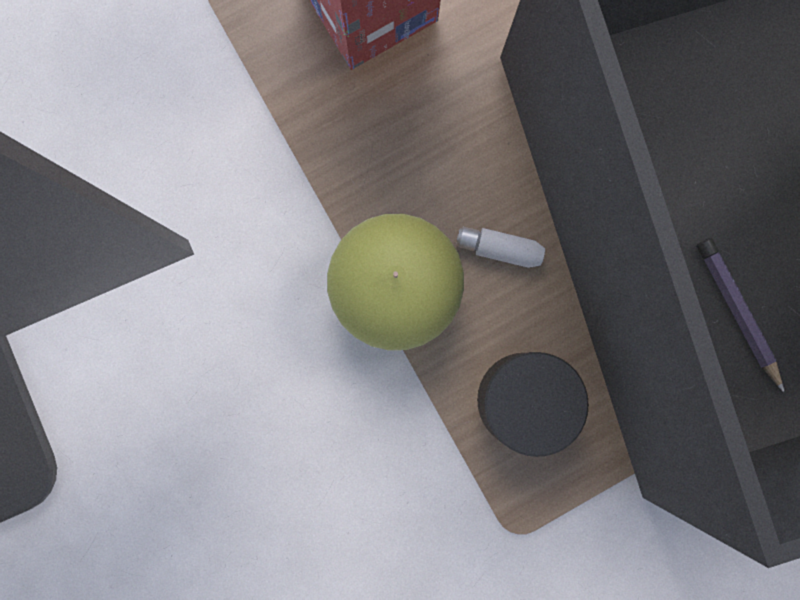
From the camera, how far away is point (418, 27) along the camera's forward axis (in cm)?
51.6

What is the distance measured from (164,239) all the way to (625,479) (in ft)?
1.077

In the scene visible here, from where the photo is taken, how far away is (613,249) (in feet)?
1.346

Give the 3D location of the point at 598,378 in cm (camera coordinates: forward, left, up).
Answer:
(50.9, -12.7, -5.0)

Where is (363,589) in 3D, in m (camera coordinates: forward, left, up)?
(0.501, 0.023, -0.183)

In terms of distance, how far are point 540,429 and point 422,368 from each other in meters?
0.088

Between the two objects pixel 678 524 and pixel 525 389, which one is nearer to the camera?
pixel 525 389

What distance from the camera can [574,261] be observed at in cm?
49.4

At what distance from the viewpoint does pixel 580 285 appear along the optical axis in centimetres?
49.7

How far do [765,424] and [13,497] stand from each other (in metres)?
0.475

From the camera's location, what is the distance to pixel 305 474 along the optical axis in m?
0.506

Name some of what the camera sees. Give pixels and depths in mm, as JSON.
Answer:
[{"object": "pencil", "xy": [739, 309], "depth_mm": 500}]

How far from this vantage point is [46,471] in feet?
1.625

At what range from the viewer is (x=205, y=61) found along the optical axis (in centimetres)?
52.6

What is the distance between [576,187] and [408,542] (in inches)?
9.59

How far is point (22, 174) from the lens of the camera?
216 mm

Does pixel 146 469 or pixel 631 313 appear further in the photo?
pixel 146 469
